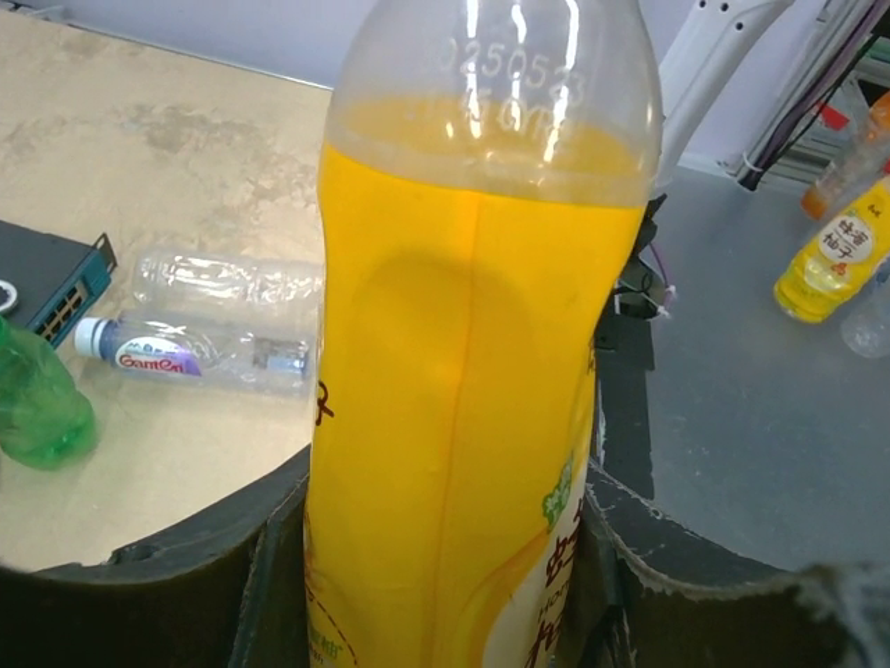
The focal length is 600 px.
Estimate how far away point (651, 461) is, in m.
0.557
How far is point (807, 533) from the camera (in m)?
0.551
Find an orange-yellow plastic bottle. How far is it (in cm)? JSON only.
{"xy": [833, 265], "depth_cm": 64.9}
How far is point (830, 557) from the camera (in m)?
0.542
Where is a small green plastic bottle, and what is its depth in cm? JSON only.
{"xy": [10, 390], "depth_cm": 36.5}
